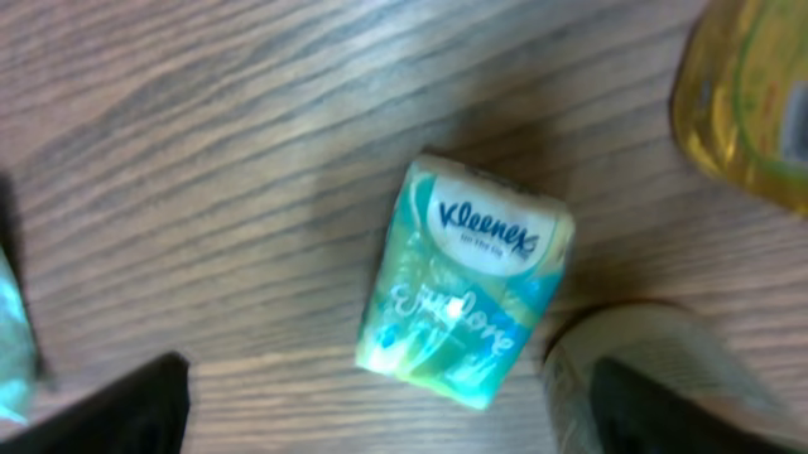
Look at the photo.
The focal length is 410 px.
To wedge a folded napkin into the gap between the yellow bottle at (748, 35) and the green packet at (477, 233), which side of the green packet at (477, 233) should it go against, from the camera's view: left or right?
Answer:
right
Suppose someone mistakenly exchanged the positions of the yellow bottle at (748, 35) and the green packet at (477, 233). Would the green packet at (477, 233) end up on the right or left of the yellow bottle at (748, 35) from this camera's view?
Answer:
right
